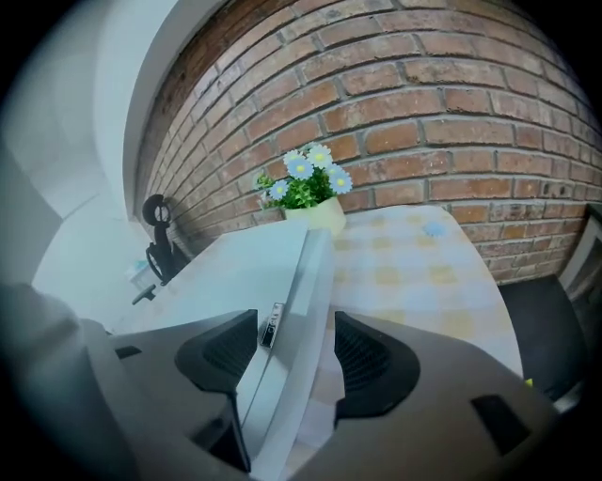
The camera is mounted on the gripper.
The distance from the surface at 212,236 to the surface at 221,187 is 335 mm.
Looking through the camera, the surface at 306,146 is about 280 mm away.
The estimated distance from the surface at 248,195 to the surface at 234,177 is 76 mm.
